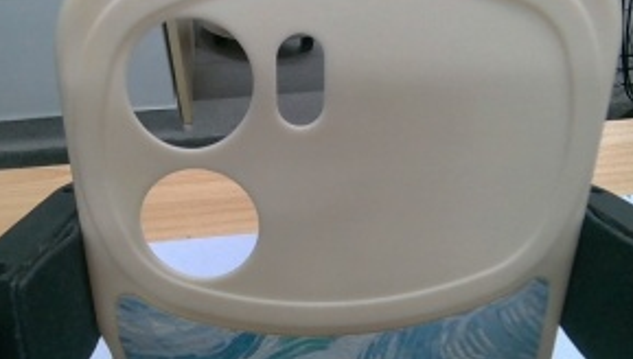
Checking: how far is the phone case at column 344, row 178 from the surface at column 110, row 38 (mm)?
=> 40 mm.
depth of the phone case at column 344, row 178
In mm, please.
=> 75 mm.
Please report the distance between the lens and the surface at column 71, row 33. In mm, please.
=> 63 mm.
What distance is the surface at column 154, row 329 from the camera at (mm)?
=> 78 mm.
